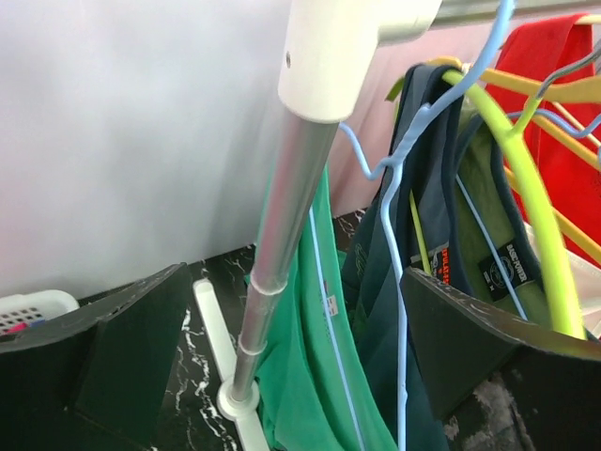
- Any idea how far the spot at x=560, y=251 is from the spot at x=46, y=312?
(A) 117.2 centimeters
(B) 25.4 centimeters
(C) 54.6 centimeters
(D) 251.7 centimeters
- C
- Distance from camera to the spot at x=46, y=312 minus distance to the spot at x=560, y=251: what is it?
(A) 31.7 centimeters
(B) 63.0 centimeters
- A
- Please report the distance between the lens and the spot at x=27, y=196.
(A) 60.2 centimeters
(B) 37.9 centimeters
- B
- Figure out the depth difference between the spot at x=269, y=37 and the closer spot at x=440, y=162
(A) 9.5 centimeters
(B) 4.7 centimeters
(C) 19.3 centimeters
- A
